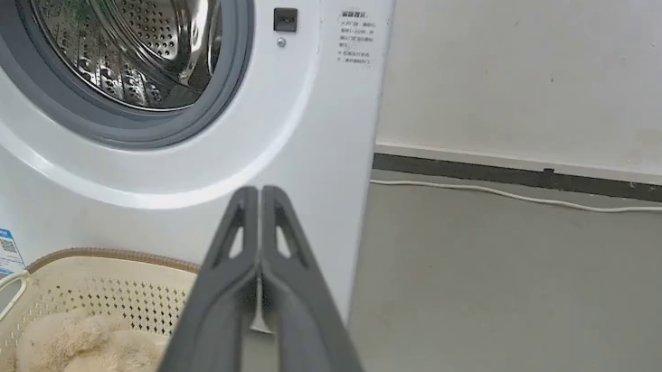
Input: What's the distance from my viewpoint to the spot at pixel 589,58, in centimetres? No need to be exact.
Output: It's 92 cm away.
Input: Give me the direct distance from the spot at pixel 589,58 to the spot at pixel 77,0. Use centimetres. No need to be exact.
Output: I get 92 cm.
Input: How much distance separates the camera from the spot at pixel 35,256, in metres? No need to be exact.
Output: The spot at pixel 35,256 sits about 0.64 m away.
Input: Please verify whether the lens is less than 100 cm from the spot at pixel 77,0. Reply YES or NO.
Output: YES.
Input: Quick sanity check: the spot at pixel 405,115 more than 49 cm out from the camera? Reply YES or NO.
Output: YES.
